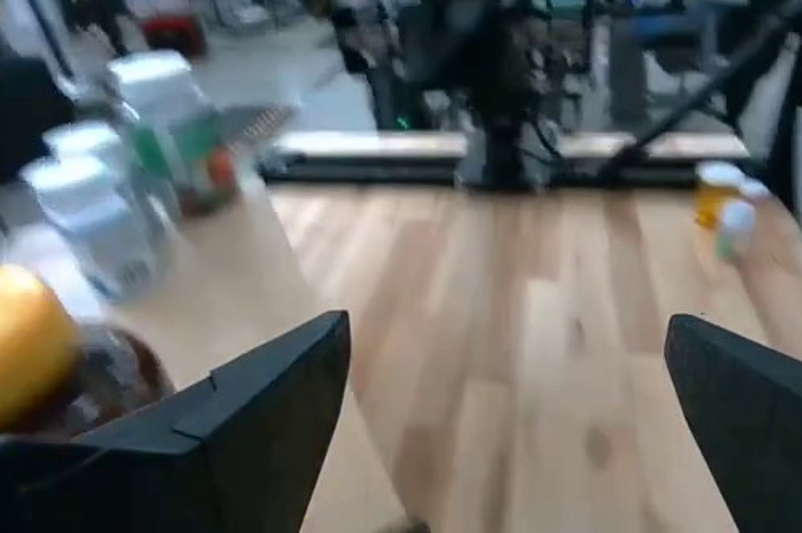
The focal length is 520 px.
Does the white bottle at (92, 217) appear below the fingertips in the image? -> No.
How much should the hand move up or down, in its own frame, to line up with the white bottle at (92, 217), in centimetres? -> Shift 3.6 cm down.
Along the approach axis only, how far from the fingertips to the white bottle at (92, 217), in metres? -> Roughly 0.210 m ahead of the tips.
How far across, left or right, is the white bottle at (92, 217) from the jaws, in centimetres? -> Looks like 24.7 cm left.
